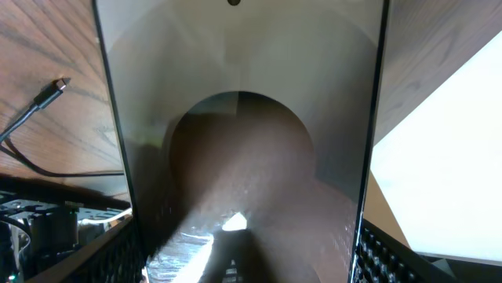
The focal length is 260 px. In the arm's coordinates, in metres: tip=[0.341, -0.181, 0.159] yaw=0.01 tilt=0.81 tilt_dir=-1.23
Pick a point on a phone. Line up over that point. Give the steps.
Phone: at (243, 77)
Spot straight below the gripper: (250, 232)
Offset right in the image ≈ 0.012 m, ignoring height (the point only appears left of the landing spot because of the viewpoint)
Offset up in the image ≈ 0.037 m
Image right, in the arm's axes = (cos(yaw), sin(yaw)) = (cos(0.01), sin(0.01)) = (1.000, 0.010)
Image up, in the arm's axes = (-sin(yaw), cos(yaw)) = (-0.010, 1.000)
Move = offset right * image right + offset up * image up = 0.012 * (1.000, 0.010) + 0.037 * (-0.010, 1.000) = (0.012, 0.037) m
Target = tip + move = (0.341, -0.181) + (0.012, 0.037) = (0.353, -0.144) m
Length of the move = sqrt(0.012^2 + 0.037^2) = 0.039 m
Already lined up (within 0.02 m)? 0.039 >= 0.02, so no
